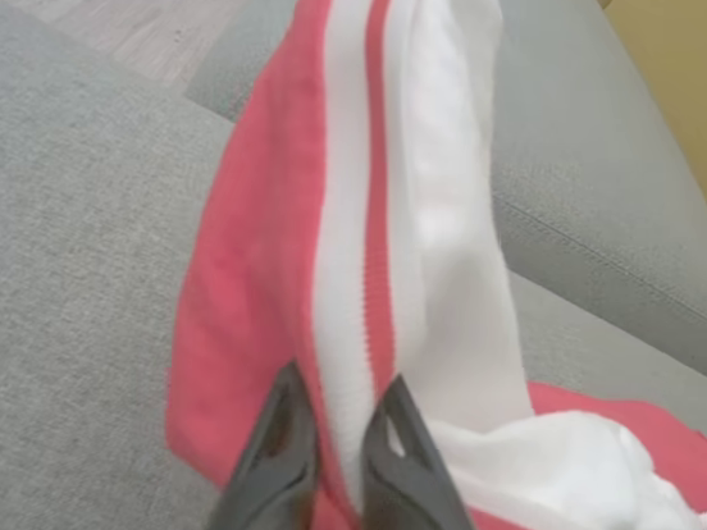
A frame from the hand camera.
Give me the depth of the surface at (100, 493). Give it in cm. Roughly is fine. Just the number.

15

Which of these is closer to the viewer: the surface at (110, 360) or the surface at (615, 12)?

surface at (110, 360)

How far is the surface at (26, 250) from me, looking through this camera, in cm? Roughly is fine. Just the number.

19

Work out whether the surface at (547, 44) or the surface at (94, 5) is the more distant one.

surface at (94, 5)

